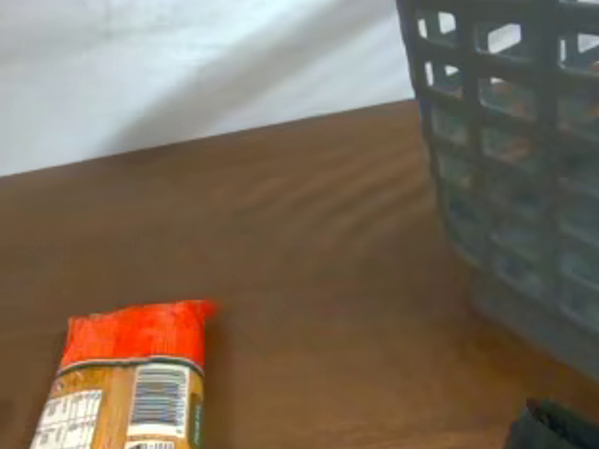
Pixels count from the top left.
farther object (the point at (540,249) | the point at (406,157)):
The point at (406,157).
Euclidean the point at (94,37)–the point at (395,277):
36.5 cm.
the point at (221,151) distance from viewpoint:
58.6 cm.
the point at (94,37) camera depth:
55.9 cm.
